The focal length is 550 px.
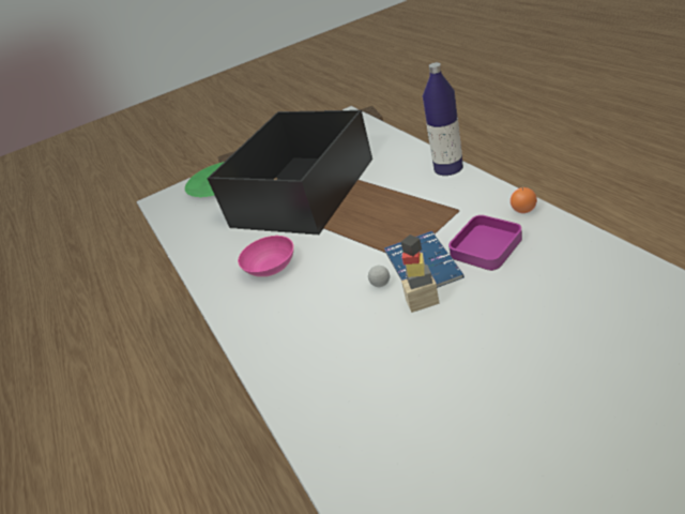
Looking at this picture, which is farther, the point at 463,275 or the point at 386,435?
the point at 463,275

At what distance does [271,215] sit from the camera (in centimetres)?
151.8

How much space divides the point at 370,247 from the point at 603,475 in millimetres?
758

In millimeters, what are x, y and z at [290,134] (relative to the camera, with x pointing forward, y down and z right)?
(1821, -403, -169)

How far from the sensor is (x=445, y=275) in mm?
1224

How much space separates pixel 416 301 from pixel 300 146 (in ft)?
2.86

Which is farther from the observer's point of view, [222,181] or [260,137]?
[260,137]

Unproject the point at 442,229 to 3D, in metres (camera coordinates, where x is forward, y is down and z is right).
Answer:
(1.381, -0.070, 0.255)

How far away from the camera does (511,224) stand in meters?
1.29

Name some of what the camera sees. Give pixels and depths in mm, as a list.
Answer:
- block (421, 296): 1153 mm
- ball (378, 275): 1234 mm
- bowl (267, 256): 1459 mm
- bottle (442, 123): 1474 mm

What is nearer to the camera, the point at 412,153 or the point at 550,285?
the point at 550,285

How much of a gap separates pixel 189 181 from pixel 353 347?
1.02 metres

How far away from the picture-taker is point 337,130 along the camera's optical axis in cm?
173.1

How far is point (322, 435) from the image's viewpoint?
0.99m

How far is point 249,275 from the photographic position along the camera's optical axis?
1.42 meters

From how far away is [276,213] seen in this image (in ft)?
4.93

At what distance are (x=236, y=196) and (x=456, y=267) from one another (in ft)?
2.13

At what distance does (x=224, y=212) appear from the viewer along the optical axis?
62.63 inches
